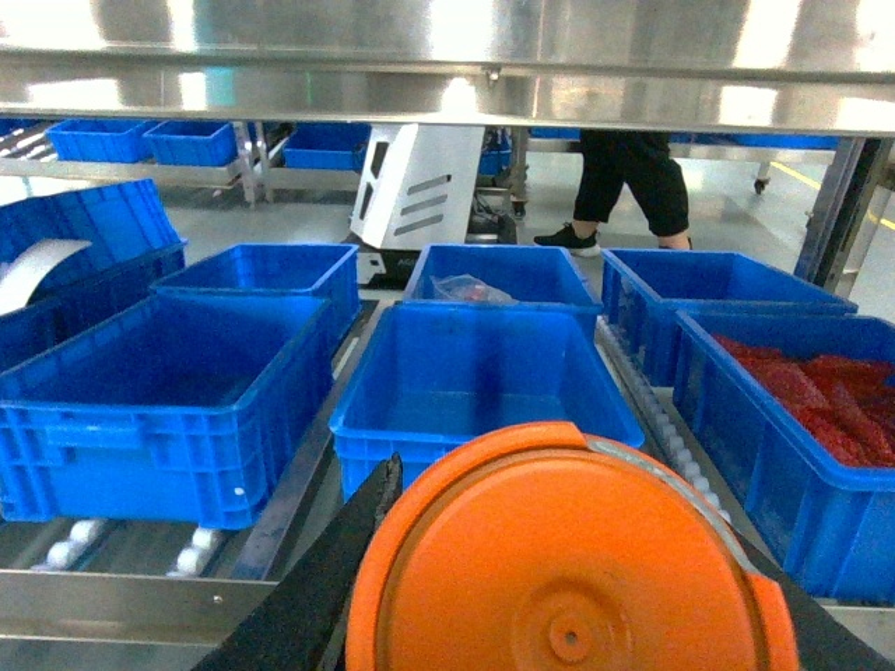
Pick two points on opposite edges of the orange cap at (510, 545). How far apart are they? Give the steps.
Actual span ≈ 4.3 cm
Edge pixels: (369, 545), (743, 545)
Span in pixels = 743 - 369 = 374 px
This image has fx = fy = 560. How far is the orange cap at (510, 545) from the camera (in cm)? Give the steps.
Depth = focal length × actual span / span in pixels = 560 × 4.3 / 374 = 6.4 cm
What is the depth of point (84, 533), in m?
0.649
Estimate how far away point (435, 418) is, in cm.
91.3
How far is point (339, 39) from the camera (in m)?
0.312
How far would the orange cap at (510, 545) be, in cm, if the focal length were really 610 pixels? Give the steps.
Depth = focal length × actual span / span in pixels = 610 × 4.3 / 374 = 7.0 cm
